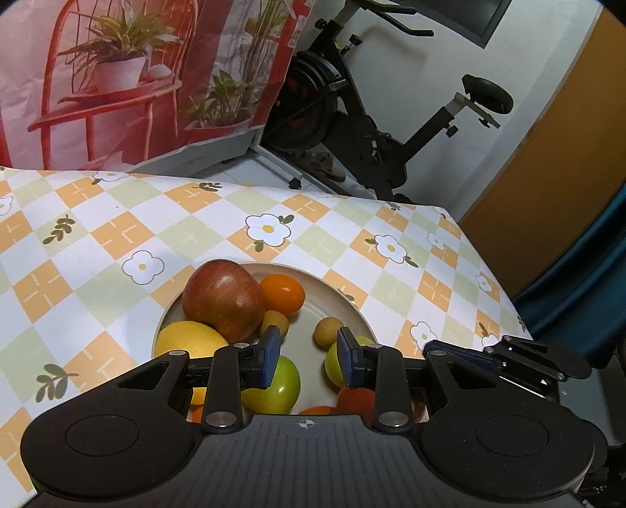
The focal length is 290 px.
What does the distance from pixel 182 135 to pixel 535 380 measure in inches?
40.23

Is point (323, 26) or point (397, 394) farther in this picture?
point (323, 26)

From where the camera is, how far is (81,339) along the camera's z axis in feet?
0.611

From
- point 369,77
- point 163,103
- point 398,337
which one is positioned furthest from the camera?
point 369,77

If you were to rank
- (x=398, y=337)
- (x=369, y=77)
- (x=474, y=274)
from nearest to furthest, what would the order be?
(x=398, y=337) → (x=474, y=274) → (x=369, y=77)

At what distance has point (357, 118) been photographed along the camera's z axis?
1.066m

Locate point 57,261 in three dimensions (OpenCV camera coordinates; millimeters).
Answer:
(-251, -3, 214)

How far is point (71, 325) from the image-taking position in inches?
7.40

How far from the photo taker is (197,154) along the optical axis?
96.5 centimetres

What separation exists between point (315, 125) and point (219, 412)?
4.196ft

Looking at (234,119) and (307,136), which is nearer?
(234,119)

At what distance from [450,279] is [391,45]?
3.994 feet

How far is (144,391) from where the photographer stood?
0.218 feet

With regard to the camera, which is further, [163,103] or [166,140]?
[166,140]

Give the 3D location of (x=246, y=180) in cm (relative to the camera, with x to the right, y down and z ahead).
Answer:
(-25.9, -36.1, 120.5)

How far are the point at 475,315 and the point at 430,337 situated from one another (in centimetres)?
11.7

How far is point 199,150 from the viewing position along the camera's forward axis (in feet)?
3.147

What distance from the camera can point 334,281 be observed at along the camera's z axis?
1.091ft

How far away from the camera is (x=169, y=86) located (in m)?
0.643

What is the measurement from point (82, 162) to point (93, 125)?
0.104 metres

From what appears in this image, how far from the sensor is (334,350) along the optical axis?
0.236m

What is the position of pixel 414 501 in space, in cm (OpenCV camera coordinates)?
(1.9, 4.1, 3.5)

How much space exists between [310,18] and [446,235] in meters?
1.075
